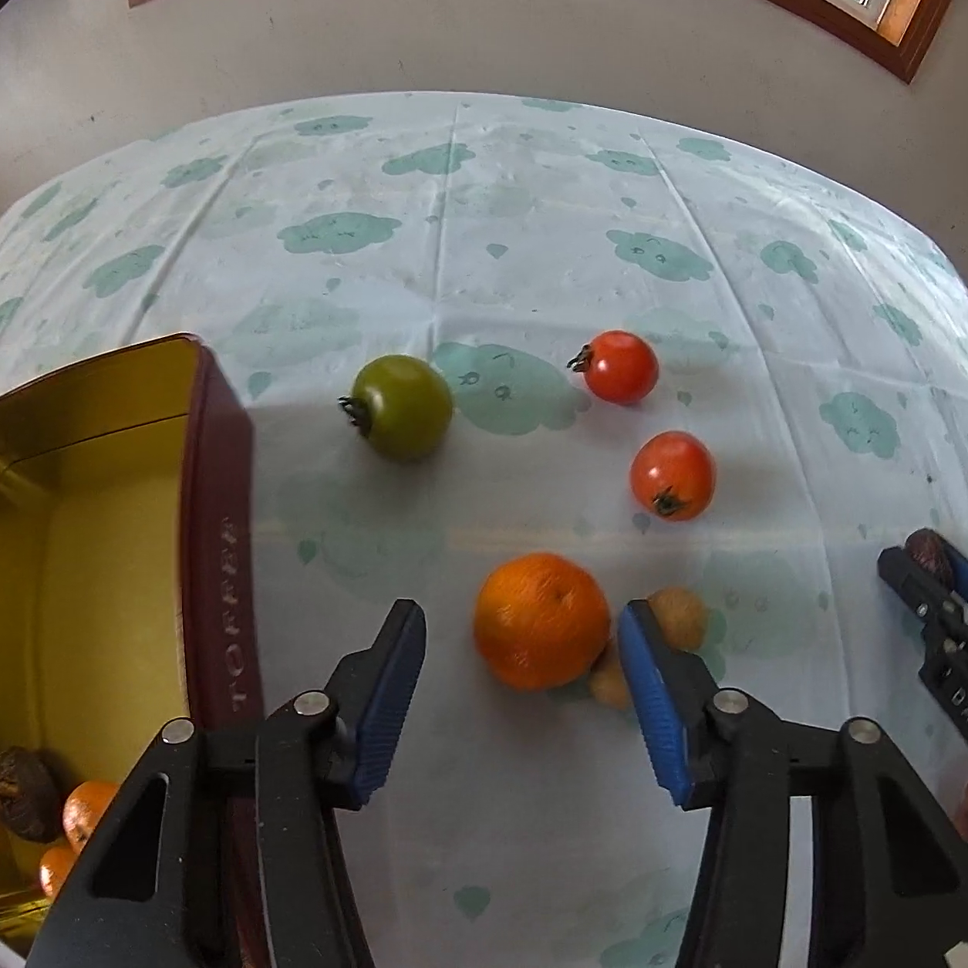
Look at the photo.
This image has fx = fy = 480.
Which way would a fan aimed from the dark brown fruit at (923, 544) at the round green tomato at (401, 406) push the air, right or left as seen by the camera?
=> left
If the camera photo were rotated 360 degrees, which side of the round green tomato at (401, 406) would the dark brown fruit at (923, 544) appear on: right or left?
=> right
